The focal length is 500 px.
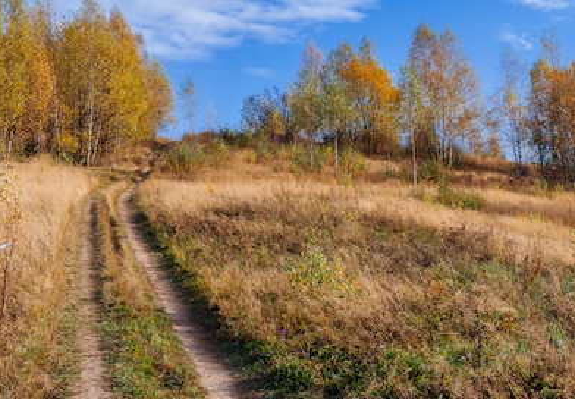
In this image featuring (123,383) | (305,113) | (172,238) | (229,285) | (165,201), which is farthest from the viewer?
(305,113)

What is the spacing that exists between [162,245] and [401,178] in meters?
28.6

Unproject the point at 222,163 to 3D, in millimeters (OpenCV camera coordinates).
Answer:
(-4792, -2672, 37341)

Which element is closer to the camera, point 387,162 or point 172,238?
point 172,238

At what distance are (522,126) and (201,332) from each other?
155 ft

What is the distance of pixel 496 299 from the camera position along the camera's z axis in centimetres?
782

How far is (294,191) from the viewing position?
19.2m

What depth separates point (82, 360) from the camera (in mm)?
7142

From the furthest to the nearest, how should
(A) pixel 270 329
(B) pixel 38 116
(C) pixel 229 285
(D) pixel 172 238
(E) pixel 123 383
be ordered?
1. (B) pixel 38 116
2. (D) pixel 172 238
3. (C) pixel 229 285
4. (A) pixel 270 329
5. (E) pixel 123 383

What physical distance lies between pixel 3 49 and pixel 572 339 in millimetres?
31812

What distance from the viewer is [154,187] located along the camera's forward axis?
2531 centimetres

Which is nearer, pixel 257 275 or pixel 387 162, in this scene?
pixel 257 275

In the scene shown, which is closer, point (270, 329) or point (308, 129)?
point (270, 329)

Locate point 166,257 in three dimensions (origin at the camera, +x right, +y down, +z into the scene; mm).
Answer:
(-3220, 1547, 13612)

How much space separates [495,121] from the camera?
49.3 meters

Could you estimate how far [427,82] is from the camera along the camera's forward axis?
143ft

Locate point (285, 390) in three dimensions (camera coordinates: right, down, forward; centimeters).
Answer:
(-2, 236, 623)

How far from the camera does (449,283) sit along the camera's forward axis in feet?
29.2

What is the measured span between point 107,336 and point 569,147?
1778 inches

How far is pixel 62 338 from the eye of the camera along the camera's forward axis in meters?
7.86

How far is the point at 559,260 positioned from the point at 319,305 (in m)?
5.60

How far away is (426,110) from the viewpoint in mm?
39450

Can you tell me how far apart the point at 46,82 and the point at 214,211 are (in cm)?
2382
